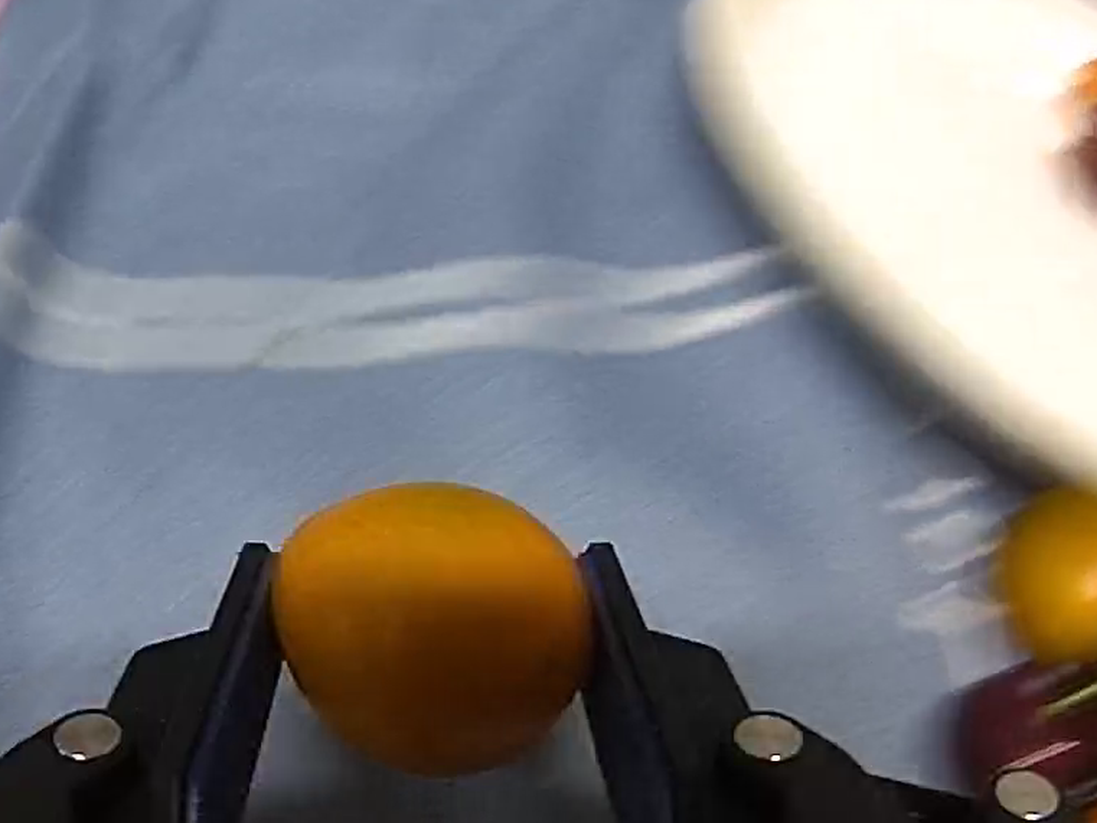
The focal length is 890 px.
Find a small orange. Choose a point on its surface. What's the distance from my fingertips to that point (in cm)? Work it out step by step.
Where the fingertips would meet: pixel (422, 583), depth ~ 13.1 cm
Small orange: pixel (430, 611), depth ~ 9.6 cm
Forward = object depth - fingertip depth = 9.6 - 13.1 = -3.5 cm
Right of the fingertips ~ 0.1 cm
Down from the fingertips ~ -0.6 cm
Total distance = sqrt(forward**2 + right**2 + down**2) = sqrt((-3.5)**2 + 0.1**2 + (-0.6)**2) = 3.6 cm
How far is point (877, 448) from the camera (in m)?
0.182
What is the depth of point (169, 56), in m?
0.261
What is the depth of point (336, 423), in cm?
18.8
